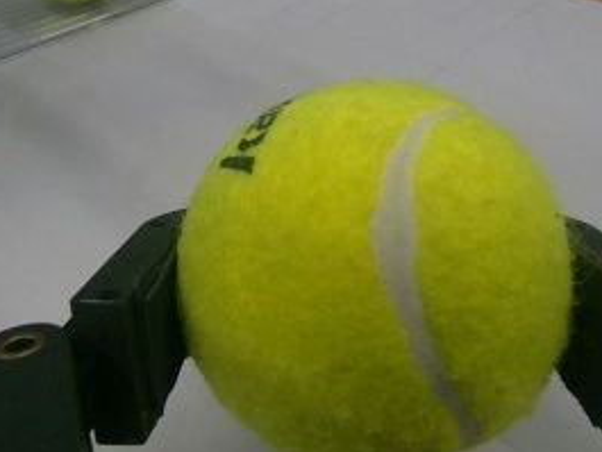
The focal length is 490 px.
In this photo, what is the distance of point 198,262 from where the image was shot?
0.07 m

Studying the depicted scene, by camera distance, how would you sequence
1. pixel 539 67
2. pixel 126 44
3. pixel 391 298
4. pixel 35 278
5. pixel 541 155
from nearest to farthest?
pixel 391 298, pixel 35 278, pixel 541 155, pixel 539 67, pixel 126 44

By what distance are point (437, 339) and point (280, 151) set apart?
3.2 centimetres

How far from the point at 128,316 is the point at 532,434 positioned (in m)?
0.11

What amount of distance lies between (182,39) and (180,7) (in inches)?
1.88

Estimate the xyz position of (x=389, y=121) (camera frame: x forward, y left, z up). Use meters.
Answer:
(0.067, -0.012, 0.014)

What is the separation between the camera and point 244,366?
0.222 ft

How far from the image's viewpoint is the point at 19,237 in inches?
7.29

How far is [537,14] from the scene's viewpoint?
31.2 cm

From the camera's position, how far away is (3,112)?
9.57 inches

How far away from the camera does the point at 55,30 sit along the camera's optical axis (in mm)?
302

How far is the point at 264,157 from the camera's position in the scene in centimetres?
6.9

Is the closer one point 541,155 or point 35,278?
point 35,278

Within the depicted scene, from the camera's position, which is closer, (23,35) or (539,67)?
(539,67)

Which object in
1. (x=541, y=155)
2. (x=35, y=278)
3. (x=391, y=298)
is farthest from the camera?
(x=541, y=155)

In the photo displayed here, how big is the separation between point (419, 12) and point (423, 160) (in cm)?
29.2

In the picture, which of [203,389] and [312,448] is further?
[203,389]

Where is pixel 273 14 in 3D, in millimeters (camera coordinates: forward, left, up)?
(318, 17, 136)

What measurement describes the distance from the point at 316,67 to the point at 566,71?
136 mm

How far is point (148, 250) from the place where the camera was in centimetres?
8.5

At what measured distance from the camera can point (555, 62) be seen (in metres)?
0.27

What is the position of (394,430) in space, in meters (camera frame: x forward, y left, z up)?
(0.064, -0.012, -0.027)

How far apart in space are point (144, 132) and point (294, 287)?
18.7 centimetres
